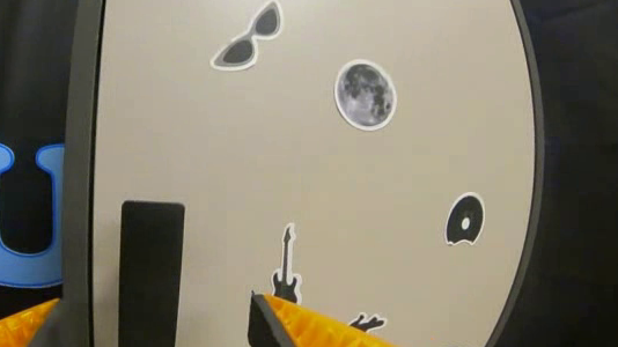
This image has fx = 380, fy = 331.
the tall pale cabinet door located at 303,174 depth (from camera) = 21 centimetres
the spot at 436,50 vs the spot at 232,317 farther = The spot at 436,50
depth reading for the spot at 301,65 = 21 centimetres
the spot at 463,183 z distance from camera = 26 centimetres
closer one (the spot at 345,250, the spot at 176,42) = The spot at 176,42
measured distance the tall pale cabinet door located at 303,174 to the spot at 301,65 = 7 centimetres
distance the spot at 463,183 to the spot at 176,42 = 22 centimetres
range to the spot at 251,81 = 20 centimetres
